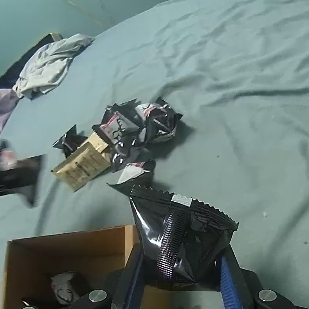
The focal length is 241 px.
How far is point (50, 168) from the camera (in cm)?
38.8
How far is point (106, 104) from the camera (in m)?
0.42
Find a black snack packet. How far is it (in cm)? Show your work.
Pixel: (181, 232)
Edges: (162, 288), (187, 197)
Size in pixels = √((187 - 162)² + (288 - 197)²) = 94 px
Physical size ≈ 4.4 cm
Depth = focal length · physical size / size in pixels = 241 · 4.4 / 94 = 11.3 cm
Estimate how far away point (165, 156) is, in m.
0.30
